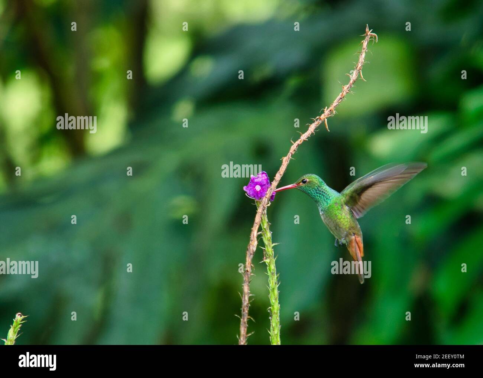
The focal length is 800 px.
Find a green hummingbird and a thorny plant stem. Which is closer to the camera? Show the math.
Green hummingbird: at (354, 201), depth ≈ 66.7 cm
Thorny plant stem: at (281, 172), depth ≈ 48.0 cm
Compare the depths: 48.0 < 66.7
Closer: thorny plant stem
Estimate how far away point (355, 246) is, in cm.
61.7
